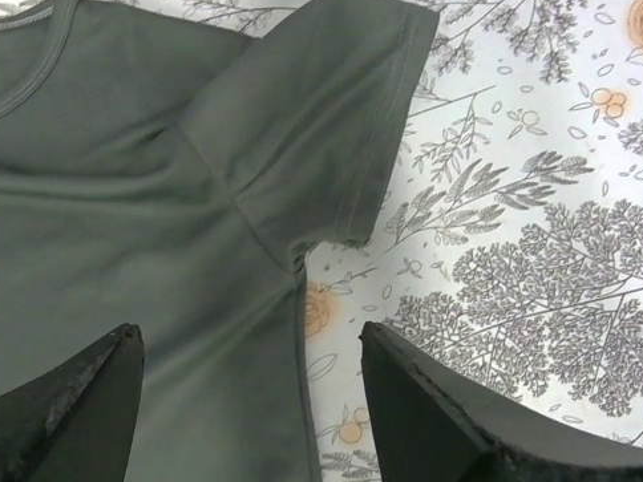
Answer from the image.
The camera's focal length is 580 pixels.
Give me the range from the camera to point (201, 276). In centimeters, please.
30.5 cm.
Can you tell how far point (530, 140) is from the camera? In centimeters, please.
31.2 cm from the camera.
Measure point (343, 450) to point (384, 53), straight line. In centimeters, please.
About 21.0 cm, straight-line.
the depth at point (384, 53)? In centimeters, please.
Its depth is about 31.7 cm.
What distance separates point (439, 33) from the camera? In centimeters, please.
Looks like 32.2 cm.
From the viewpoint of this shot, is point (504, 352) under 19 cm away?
No.
